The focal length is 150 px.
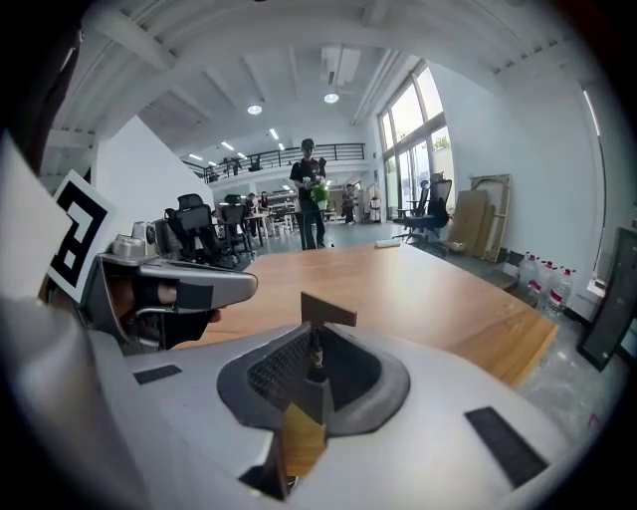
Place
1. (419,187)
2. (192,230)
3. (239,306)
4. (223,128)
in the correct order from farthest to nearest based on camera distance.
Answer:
(223,128)
(419,187)
(192,230)
(239,306)

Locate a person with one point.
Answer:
(309, 198)

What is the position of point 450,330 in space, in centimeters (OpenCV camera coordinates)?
(30.1, 18.0, 25.7)

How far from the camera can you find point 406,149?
132.44 inches

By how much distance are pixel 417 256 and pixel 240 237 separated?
2548 mm

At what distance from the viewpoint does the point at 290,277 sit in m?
0.643

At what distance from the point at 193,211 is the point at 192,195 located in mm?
179

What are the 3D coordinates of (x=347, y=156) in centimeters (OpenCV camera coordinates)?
(113.2, -380.3, 537.4)

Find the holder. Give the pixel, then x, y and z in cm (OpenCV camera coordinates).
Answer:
(327, 309), at (1.0, 6.8, 17.2)

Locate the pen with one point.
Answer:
(317, 352)

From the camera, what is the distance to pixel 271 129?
4.827 m

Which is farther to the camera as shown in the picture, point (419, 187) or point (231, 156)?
point (231, 156)

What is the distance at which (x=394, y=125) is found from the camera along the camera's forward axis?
346.3 centimetres

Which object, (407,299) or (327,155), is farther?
(327,155)

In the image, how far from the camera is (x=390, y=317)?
1.131ft

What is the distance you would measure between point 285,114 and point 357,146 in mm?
3134

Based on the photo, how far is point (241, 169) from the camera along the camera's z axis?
5.395 metres

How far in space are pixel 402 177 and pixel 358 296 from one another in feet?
15.341

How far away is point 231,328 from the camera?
35.3 centimetres

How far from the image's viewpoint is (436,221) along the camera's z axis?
1765 millimetres
